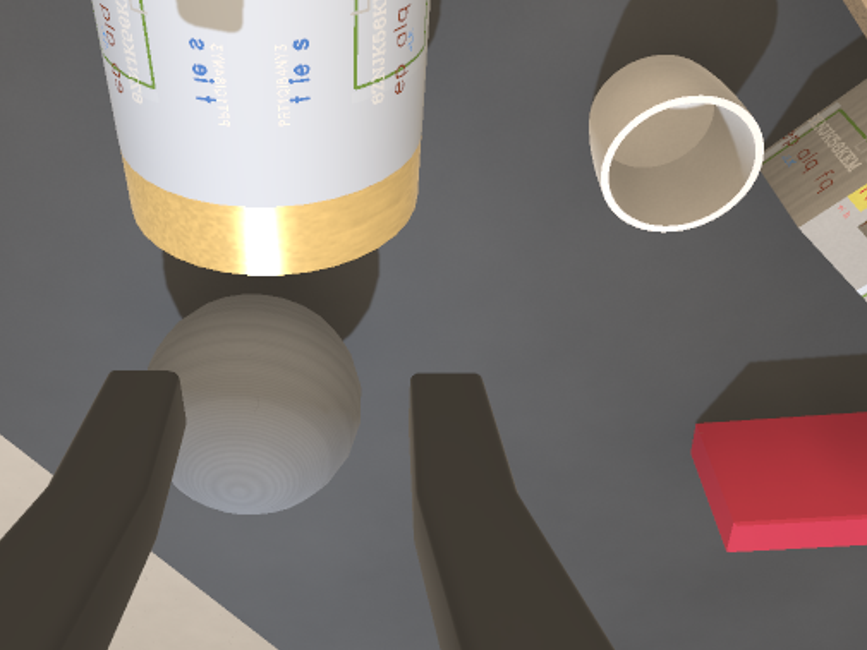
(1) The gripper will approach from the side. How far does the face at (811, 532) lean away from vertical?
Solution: 90°.
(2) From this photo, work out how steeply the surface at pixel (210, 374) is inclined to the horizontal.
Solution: 63°.
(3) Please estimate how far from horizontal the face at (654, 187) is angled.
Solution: 84°.
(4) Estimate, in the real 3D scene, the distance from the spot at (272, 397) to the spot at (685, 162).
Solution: 11 cm.
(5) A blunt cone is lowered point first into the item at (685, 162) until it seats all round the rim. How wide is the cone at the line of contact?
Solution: 3 cm.
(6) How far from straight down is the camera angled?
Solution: 42°.
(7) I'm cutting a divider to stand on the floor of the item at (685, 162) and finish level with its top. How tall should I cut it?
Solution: 2 cm.
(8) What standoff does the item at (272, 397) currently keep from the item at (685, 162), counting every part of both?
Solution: 7 cm.
